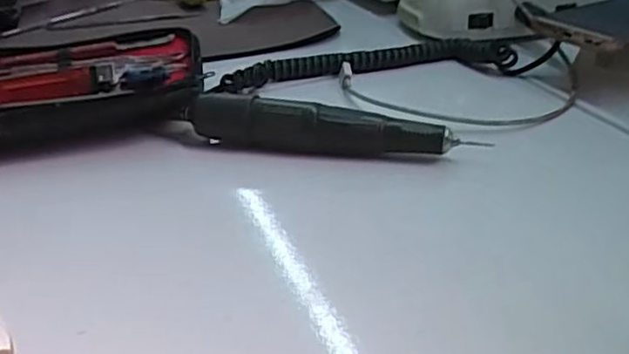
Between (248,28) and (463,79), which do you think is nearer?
(463,79)

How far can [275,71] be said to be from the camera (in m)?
0.458

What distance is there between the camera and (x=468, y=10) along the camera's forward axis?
0.494 m

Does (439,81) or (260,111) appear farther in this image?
(439,81)

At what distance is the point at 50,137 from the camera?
37.4cm

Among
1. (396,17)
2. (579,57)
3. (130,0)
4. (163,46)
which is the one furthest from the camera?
(130,0)

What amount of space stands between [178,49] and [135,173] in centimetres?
14.6

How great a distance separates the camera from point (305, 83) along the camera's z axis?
0.461 meters

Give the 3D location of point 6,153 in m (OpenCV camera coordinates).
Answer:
(-0.177, -0.014, 0.373)

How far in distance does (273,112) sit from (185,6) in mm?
330

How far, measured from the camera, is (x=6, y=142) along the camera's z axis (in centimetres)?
36.9

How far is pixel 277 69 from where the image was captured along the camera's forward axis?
45.9 cm

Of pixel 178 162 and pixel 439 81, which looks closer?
pixel 178 162

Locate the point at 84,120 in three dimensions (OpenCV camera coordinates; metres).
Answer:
(-0.132, -0.032, 0.371)

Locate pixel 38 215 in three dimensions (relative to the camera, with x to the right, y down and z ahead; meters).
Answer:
(-0.165, 0.023, 0.388)

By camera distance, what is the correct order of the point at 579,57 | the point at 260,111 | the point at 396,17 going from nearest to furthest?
the point at 260,111 < the point at 579,57 < the point at 396,17

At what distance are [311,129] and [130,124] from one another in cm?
11.0

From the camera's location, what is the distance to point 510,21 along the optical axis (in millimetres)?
496

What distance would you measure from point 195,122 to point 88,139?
6.4 centimetres

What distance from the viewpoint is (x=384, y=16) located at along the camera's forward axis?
583 millimetres

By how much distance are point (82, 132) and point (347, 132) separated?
15.5 centimetres

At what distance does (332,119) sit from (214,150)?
74mm

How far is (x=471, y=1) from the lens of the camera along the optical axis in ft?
1.612
